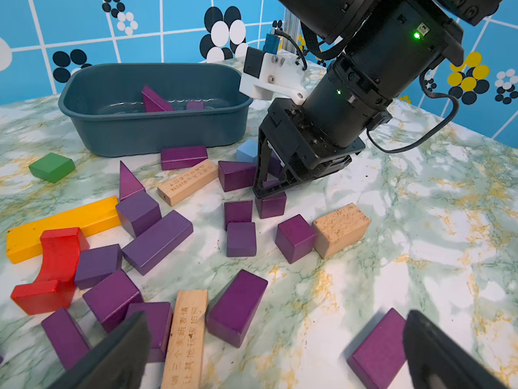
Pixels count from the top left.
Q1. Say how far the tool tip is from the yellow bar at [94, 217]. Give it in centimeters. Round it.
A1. 24 cm

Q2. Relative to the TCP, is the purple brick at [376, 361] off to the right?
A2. Yep

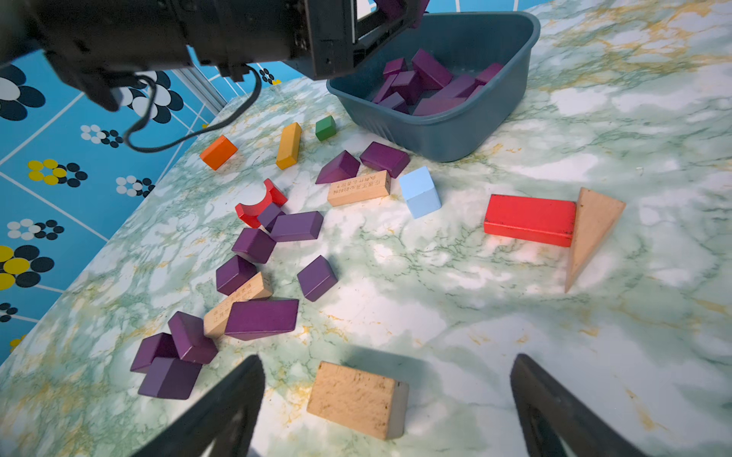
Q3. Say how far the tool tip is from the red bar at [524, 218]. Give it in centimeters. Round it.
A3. 16 cm

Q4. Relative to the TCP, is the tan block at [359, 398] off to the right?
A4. Nope

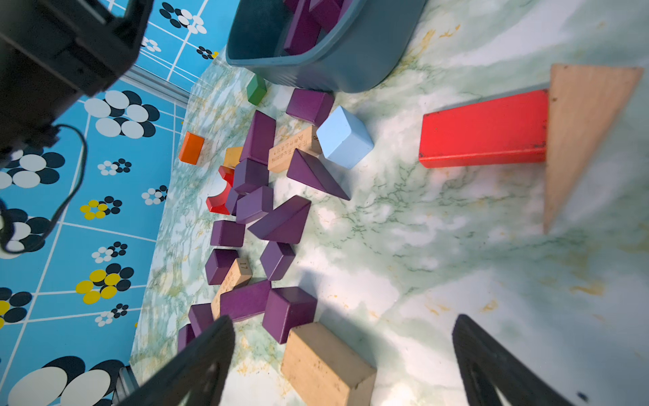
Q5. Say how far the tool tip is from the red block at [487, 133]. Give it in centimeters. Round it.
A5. 12 cm

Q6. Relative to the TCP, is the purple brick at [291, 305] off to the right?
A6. Nope

